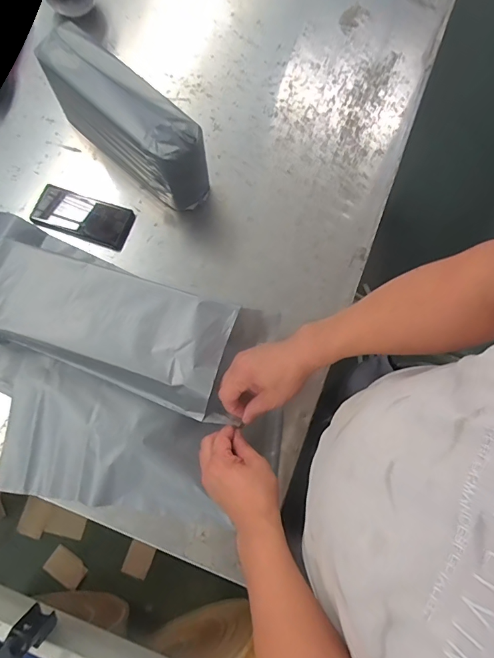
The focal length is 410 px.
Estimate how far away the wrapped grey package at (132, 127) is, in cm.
68.5
